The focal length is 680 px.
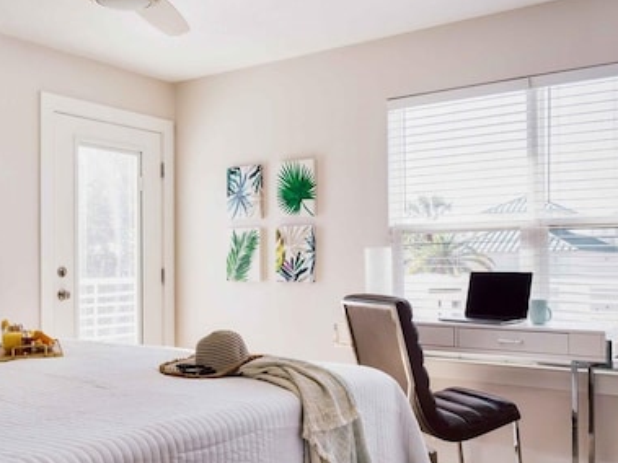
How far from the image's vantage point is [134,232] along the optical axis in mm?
4535

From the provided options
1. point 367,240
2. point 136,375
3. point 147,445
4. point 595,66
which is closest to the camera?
point 147,445

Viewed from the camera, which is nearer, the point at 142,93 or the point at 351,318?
the point at 351,318

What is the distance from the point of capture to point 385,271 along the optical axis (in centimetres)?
364

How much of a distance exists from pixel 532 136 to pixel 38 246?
2803 millimetres

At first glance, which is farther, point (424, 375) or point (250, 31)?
point (250, 31)

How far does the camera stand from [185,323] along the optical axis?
478 cm

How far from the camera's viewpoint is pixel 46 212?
397 cm

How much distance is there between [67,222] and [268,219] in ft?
4.10

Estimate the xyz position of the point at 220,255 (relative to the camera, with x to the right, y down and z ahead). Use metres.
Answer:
(-0.60, 0.16, 4.62)

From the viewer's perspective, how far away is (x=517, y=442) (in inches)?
124

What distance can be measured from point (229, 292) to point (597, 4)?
8.90ft

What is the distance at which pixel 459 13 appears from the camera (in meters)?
3.64

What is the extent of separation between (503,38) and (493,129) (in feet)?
1.54

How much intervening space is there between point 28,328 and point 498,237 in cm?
267

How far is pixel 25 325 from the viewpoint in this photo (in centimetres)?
383

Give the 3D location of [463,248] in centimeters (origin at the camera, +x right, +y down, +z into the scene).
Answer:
(84, 10, 372)

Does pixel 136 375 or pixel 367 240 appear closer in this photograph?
pixel 136 375

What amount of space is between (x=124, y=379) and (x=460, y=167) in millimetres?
2345

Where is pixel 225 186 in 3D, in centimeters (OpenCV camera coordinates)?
(-57, -30, 462)

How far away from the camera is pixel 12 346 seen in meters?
2.56

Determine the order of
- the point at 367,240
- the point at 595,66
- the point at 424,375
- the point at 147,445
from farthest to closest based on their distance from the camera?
1. the point at 367,240
2. the point at 595,66
3. the point at 424,375
4. the point at 147,445

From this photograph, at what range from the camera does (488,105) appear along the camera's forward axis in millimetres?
3684
